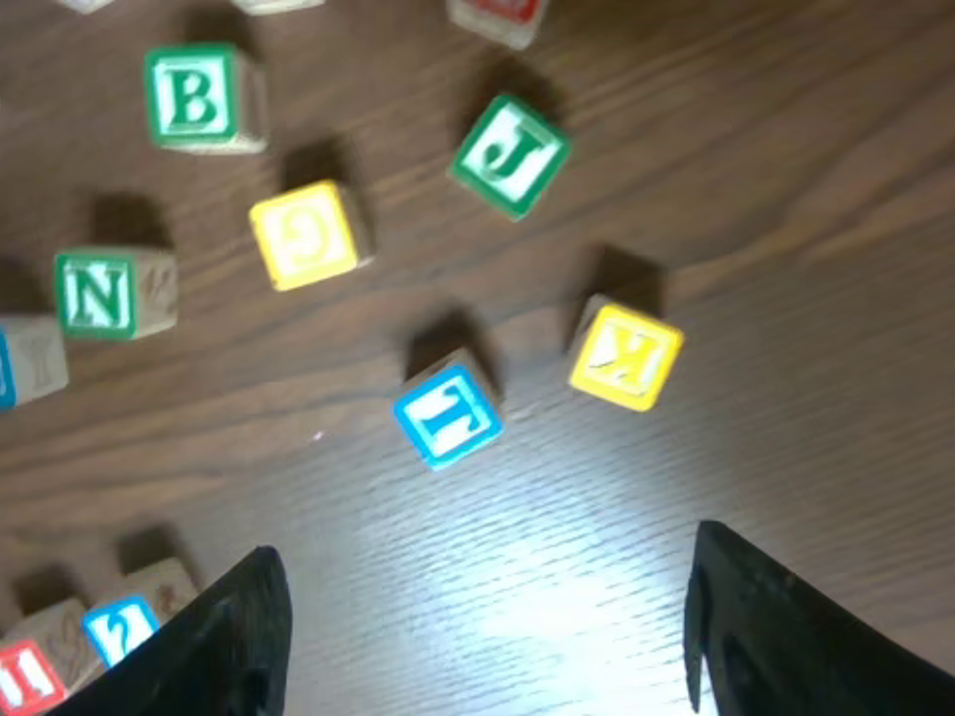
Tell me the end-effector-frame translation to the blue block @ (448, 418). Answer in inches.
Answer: Left by 0.3 in, down by 1.8 in, forward by 5.0 in.
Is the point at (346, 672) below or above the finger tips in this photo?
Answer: Below.
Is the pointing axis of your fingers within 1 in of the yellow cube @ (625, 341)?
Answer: No.
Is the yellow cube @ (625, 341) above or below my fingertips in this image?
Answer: Above.
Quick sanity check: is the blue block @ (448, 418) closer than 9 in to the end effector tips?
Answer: Yes.
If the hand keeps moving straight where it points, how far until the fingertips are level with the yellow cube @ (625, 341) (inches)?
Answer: 5.2 in.
